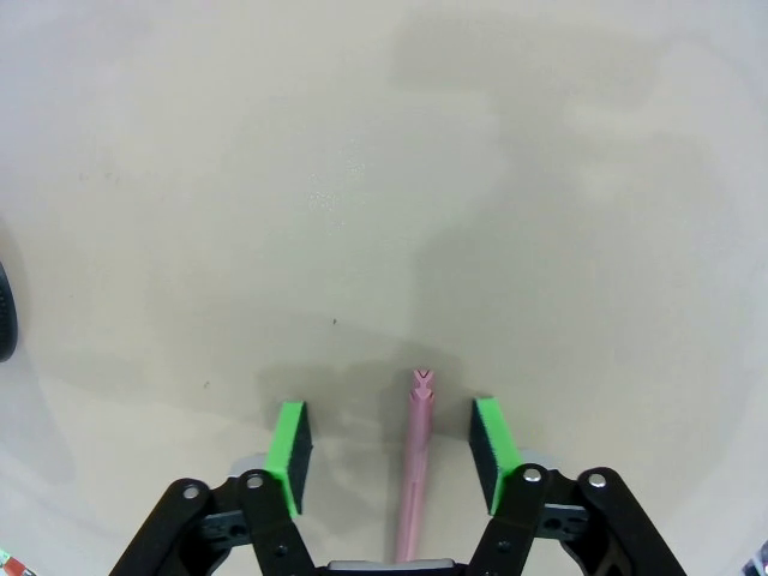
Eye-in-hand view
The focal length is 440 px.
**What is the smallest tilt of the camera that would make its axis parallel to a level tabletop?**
68 degrees.

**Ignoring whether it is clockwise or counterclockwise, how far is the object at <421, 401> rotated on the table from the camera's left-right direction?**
88 degrees.

